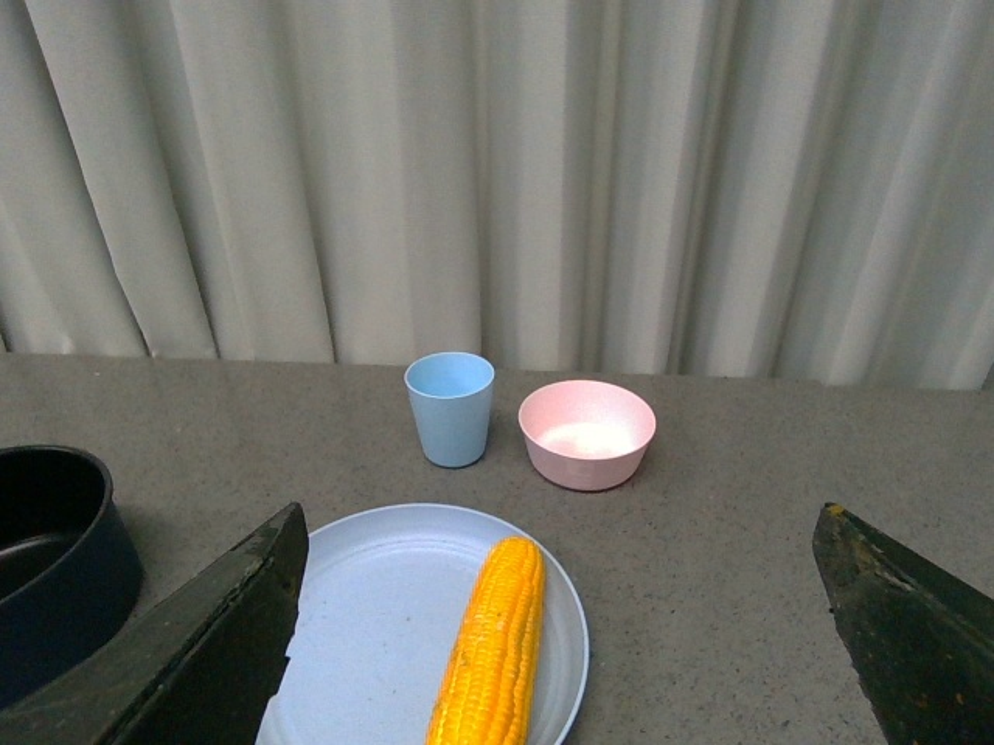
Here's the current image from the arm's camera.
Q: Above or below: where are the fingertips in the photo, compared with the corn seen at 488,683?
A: Above.
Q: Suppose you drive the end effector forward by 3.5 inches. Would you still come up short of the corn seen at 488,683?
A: Yep.
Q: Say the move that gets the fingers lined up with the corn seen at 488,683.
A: 0.5 inches to the left, then 8.9 inches down.
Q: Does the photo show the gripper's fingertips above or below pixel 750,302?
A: Below.
